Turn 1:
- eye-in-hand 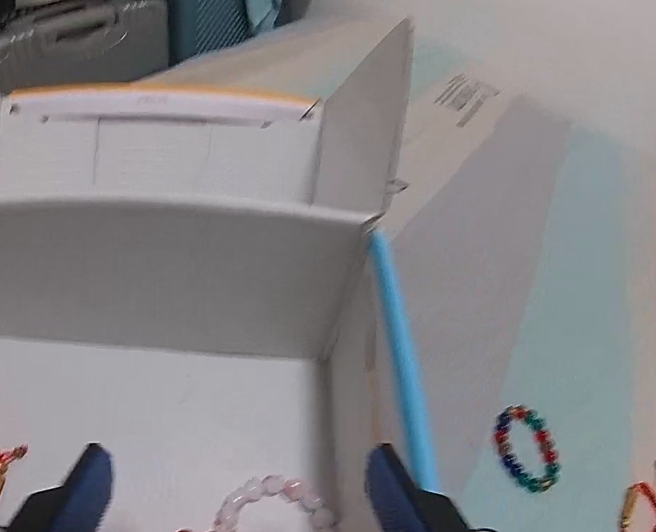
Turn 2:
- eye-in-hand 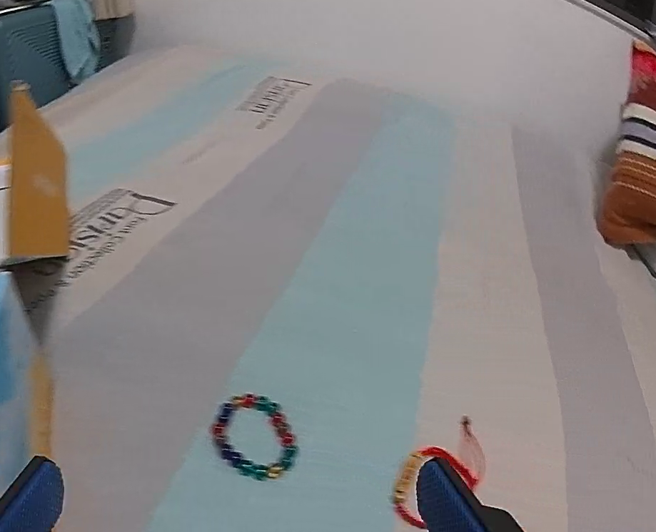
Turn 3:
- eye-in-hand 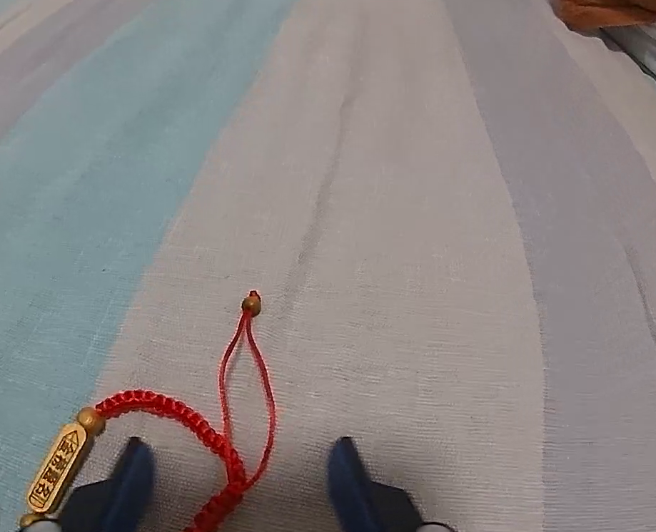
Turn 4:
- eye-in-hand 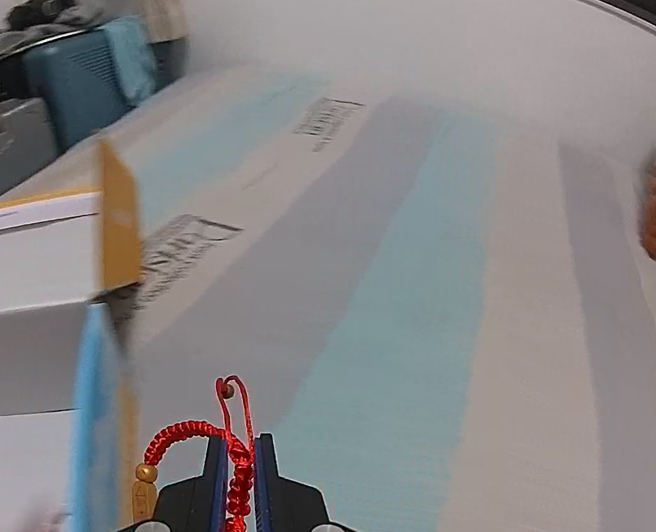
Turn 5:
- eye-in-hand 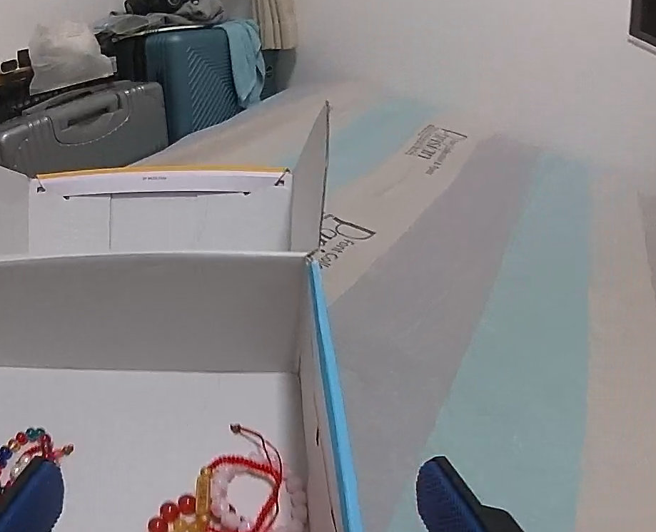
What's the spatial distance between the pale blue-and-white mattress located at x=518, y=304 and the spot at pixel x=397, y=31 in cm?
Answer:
93.3
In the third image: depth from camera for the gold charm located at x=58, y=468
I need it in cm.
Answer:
9.4
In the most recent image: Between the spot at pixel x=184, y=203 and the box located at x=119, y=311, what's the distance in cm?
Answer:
23.2
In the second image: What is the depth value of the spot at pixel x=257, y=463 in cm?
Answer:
27.0
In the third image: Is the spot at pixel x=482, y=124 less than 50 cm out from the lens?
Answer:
yes
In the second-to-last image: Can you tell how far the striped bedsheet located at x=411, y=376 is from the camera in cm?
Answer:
39.9
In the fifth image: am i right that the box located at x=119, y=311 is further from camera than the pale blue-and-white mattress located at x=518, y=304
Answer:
no
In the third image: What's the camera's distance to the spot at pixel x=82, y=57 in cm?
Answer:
28.6
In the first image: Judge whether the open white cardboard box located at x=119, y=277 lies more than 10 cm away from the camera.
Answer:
yes
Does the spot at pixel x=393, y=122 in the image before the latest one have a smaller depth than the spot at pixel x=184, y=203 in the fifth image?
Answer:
no
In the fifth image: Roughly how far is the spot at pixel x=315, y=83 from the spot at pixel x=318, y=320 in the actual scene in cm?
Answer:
116.6
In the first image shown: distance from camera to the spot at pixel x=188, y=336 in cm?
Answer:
26.8
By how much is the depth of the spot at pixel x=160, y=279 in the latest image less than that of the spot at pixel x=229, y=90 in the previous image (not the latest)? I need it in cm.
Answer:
74.6
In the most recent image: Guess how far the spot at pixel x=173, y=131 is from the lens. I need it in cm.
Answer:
101.6
